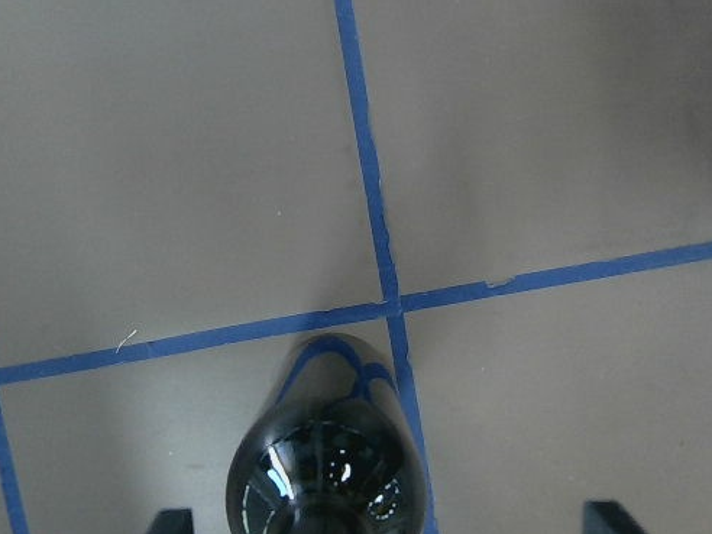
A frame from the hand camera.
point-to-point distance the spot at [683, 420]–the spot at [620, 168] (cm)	15
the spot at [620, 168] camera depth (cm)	38
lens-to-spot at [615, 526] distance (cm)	13
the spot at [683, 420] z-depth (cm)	39
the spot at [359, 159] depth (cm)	38
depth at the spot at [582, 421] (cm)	39
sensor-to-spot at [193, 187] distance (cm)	38
